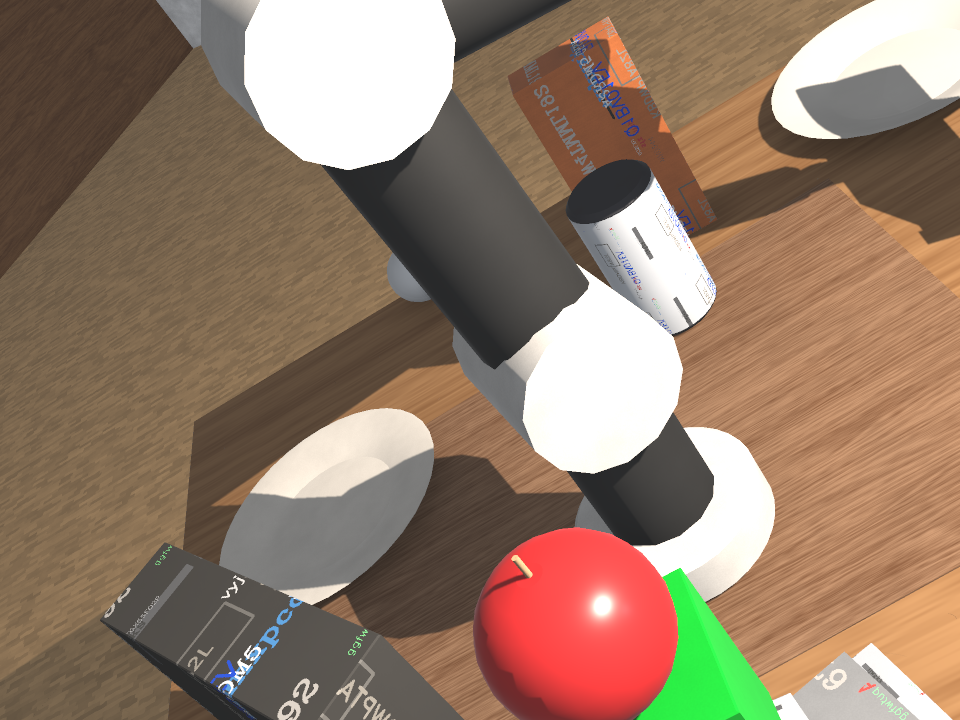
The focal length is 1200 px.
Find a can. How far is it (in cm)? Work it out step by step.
Position in the image: (641, 244)
Edges: (595, 170), (689, 327)
Apparent size = √((689 - 595)² + (327 - 170)²) = 183 px
Actual size ≈ 13.3 cm
Distance = focal length · actual size / apparent size = 1200 · 13.3 / 183 = 87.2 cm
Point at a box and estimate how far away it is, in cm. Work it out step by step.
Position in the image: (604, 117)
Edges: (561, 172), (662, 118)
Apparent size = √((662 - 561)² + (172 - 118)²) = 115 px
Actual size ≈ 8.6 cm
Distance = focal length · actual size / apparent size = 1200 · 8.6 / 115 = 89.7 cm
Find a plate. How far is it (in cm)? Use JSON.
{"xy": [332, 504], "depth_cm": 94.9}
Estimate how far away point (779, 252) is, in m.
0.884
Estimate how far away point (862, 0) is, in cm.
245.1
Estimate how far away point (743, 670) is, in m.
0.478
